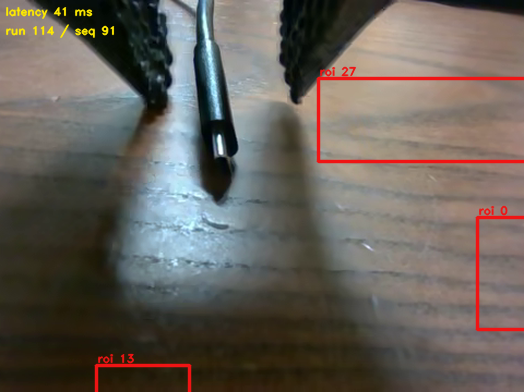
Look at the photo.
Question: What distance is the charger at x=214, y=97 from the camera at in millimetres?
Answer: 81

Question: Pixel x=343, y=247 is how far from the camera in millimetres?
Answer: 61

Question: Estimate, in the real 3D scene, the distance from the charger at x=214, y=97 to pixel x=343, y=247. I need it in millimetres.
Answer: 45

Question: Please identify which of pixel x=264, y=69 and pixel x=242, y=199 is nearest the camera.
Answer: pixel x=242, y=199

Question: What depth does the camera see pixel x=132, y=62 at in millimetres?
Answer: 72

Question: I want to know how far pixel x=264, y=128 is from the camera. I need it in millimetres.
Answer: 88

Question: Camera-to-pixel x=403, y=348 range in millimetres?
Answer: 49

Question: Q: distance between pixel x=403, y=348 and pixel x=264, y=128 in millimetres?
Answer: 57

